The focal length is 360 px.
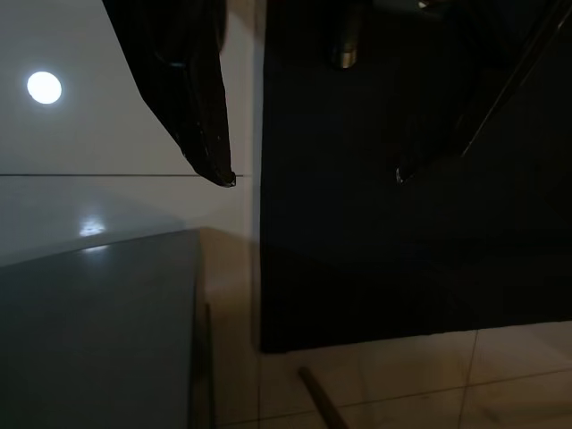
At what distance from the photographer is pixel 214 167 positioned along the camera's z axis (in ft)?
0.299

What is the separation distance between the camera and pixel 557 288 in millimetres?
1005

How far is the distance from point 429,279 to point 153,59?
892mm

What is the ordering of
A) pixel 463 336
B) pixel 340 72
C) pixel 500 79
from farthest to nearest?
pixel 463 336 → pixel 340 72 → pixel 500 79

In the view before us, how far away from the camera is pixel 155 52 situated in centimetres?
6.4

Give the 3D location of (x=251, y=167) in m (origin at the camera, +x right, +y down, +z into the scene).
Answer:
(-0.071, -0.108, 0.692)

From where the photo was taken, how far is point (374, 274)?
0.828 metres

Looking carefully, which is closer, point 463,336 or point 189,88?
point 189,88

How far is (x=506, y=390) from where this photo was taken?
109.7cm

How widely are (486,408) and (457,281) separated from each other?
1.742ft

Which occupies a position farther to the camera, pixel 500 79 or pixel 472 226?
pixel 472 226

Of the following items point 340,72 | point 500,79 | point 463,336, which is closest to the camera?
point 500,79

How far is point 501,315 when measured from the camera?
0.968m

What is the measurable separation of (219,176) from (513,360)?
1.261 meters

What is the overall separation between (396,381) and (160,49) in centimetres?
102.7

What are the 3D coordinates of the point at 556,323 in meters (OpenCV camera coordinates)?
(0.812, 0.302, 1.064)

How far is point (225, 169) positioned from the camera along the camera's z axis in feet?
0.330

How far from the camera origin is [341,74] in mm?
670

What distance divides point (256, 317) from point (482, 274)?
58.0cm

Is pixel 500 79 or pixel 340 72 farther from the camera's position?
pixel 340 72

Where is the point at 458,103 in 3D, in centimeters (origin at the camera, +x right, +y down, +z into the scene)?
(3.6, -2.5, 7.4)

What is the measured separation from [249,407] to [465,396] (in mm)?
654

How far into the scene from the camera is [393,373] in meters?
0.916
